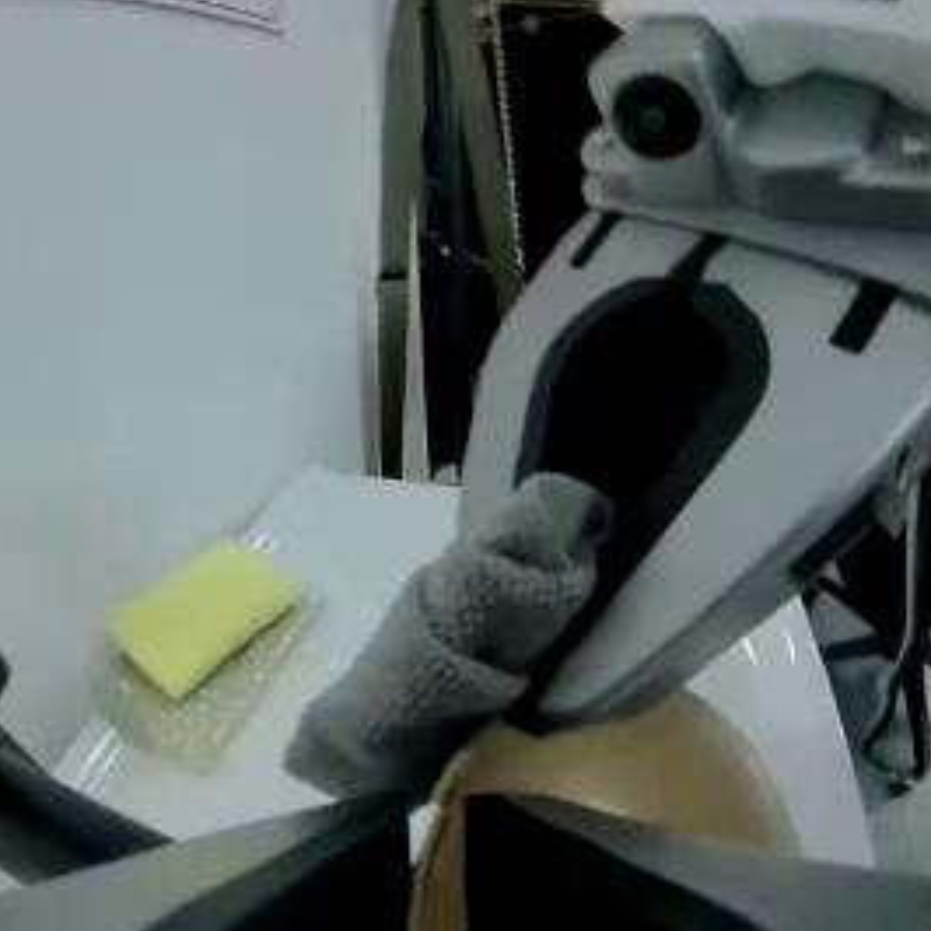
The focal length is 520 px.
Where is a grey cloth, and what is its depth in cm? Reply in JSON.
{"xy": [453, 656], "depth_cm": 9.9}
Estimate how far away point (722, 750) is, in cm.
12.2
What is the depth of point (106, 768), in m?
0.244
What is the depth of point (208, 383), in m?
0.345
